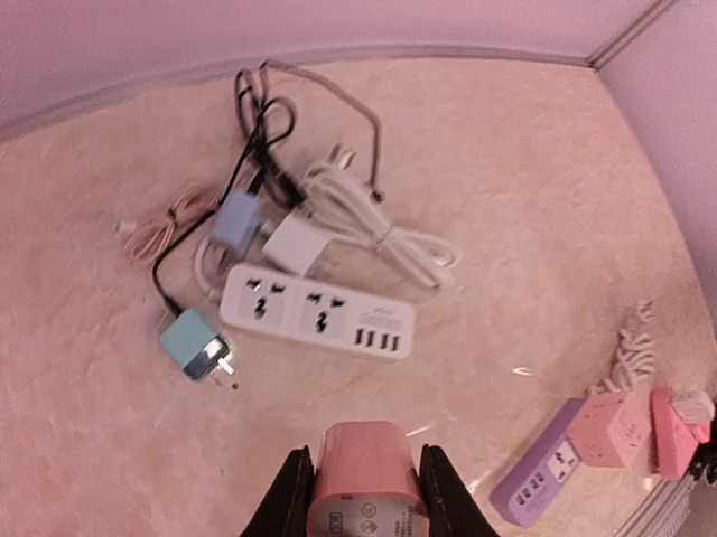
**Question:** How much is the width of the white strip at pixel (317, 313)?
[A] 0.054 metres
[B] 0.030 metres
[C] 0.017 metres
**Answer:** A

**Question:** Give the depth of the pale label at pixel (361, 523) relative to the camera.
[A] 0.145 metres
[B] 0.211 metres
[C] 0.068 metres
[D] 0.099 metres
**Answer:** C

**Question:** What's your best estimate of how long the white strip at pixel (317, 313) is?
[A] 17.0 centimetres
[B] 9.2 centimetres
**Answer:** A

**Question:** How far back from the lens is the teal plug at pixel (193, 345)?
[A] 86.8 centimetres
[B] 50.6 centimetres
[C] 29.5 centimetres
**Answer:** C

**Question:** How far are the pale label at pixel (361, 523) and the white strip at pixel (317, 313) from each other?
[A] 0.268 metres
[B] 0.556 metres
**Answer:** A

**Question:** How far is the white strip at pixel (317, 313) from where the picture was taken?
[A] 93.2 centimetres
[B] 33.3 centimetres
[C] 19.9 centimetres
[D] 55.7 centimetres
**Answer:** B

